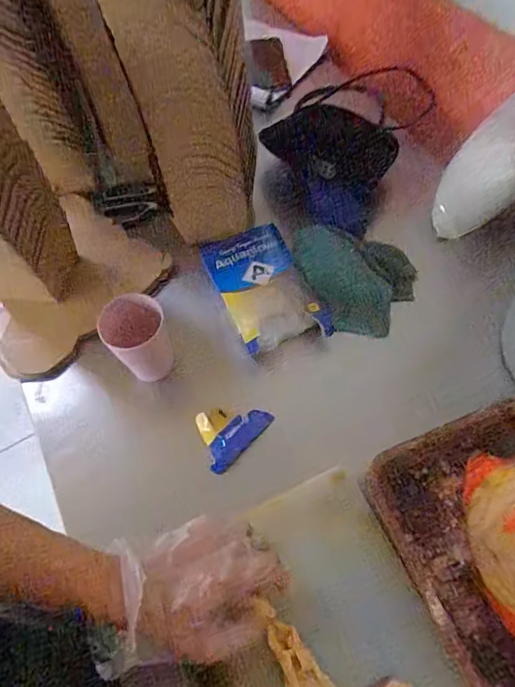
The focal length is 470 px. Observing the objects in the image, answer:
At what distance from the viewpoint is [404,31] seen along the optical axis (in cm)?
91.6

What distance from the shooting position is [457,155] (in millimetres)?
647

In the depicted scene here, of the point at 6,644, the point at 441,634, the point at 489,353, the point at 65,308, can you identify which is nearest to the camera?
the point at 6,644

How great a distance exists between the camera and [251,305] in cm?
59.8

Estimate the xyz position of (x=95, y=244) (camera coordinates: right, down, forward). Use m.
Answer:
(-0.250, -0.153, 0.725)

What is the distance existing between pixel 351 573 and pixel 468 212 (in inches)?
18.82

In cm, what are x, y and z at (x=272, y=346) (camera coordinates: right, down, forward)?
(1.9, 0.3, 59.1)

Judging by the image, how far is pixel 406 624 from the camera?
1.469 ft

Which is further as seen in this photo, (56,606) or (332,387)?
(332,387)

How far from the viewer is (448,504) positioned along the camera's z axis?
1.638 ft

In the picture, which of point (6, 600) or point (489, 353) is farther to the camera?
point (489, 353)

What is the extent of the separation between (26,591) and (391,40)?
1061 mm

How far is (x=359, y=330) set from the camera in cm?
60.0

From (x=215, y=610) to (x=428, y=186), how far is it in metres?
0.606

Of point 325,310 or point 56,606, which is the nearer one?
point 56,606

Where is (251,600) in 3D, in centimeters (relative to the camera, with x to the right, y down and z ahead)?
(-0.6, 24.4, 44.8)

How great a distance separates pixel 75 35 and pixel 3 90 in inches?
9.88

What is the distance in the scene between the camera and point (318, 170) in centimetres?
69.3

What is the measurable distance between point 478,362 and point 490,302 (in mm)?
108

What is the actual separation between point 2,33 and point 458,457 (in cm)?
66.9

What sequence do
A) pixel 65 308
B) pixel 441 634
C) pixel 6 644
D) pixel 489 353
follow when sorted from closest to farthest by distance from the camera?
pixel 6 644 → pixel 441 634 → pixel 65 308 → pixel 489 353

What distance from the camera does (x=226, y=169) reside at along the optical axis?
1.948ft

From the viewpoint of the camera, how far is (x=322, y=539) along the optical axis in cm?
47.8
